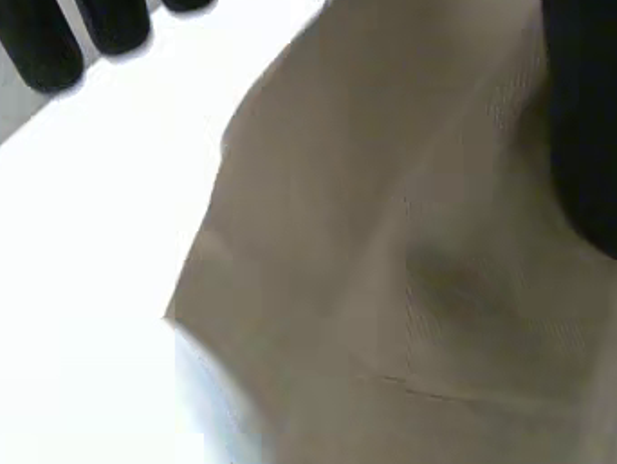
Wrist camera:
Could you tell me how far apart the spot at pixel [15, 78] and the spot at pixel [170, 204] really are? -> About 33.3 centimeters
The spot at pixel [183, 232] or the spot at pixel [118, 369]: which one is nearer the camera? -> The spot at pixel [118, 369]
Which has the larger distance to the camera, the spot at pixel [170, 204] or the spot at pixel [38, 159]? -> The spot at pixel [38, 159]
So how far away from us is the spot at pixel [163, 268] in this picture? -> About 34.4 centimeters
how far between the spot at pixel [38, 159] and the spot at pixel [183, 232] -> About 24.3 centimeters
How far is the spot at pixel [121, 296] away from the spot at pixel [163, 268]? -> About 2.4 centimeters
